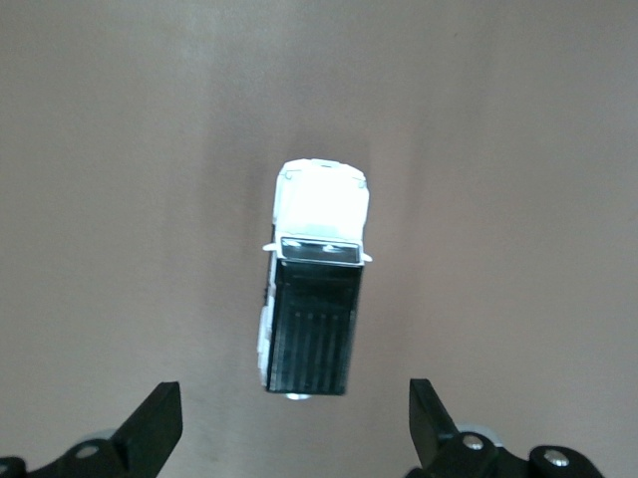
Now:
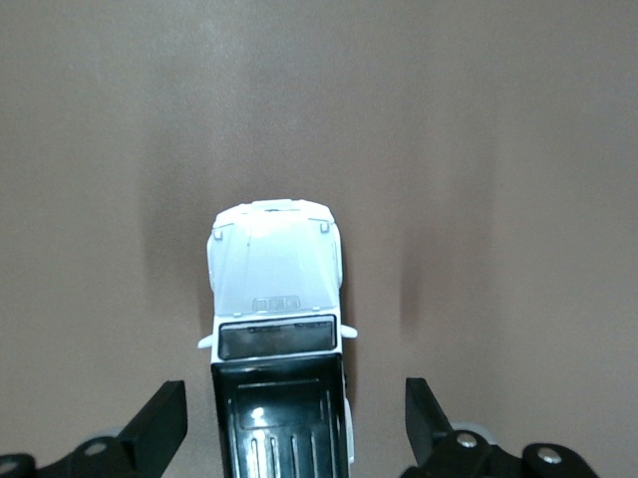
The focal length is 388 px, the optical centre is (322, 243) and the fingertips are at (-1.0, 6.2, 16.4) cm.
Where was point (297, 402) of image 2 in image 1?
[329, 292]
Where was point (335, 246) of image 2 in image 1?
[366, 199]
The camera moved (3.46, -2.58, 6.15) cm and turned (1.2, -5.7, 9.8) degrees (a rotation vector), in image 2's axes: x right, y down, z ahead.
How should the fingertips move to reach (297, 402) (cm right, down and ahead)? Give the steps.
Same point in image 1: (329, 292)
Lens distortion: small
With the camera's turn undone = (329, 292) rotated by (-1.2, 5.7, -9.8) degrees = (377, 295)
Parallax in y = 295 − 402 = -107 px
Pixels from centre = 295 − 243 = 52 px
Depth = (focal length × move down − pixels from centre × move ahead) ÷ parallax = (388 × (-2.58) − 52 × 6.15) ÷ (-107) = (-1001.04 − 319.8) ÷ (-107) = -1320.84 ÷ (-107) = 12.3 cm
Right of the camera = (x − centre x) × depth ÷ focal length = (297 − 322) × 12.3 ÷ 388 = -0.8 cm
Down from the camera = (y − centre y) × depth ÷ focal length = (402 − 243) × 12.3 ÷ 388 = 5.0 cm
From the fingertips = (right, down, depth) − fingertips = (-0.8, 5.0, 12.3) − (-1.0, 6.2, 16.4) = (0.2, -1.2, -4.1) cm
Between the fingers? maybe
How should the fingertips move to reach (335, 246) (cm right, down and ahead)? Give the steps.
Same point in image 1: (366, 199)
Lens distortion: small
With the camera's turn undone = (366, 199) rotated by (-1.2, 5.7, -9.8) degrees = (398, 196)
Parallax in x = 398 − 335 = 63 px
Pixels from centre = 398 − 322 = 76 px
Depth = (focal length × move right − pixels from centre × move ahead) ÷ parallax = (388 × 3.46 − 76 × 6.15) ÷ 63 = (1342.48 − 467.4) ÷ 63 = 875.08 ÷ 63 = 13.9 cm
Right of the camera = (x − centre x) × depth ÷ focal length = (335 − 322) × 13.9 ÷ 388 = 0.5 cm
Down from the camera = (y − centre y) × depth ÷ focal length = (246 − 243) × 13.9 ÷ 388 = 0.1 cm
From the fingertips = (right, down, depth) − fingertips = (0.5, 0.1, 13.9) − (-1.0, 6.2, 16.4) = (1.5, -6.1, -2.5) cm
Between the fingers? no
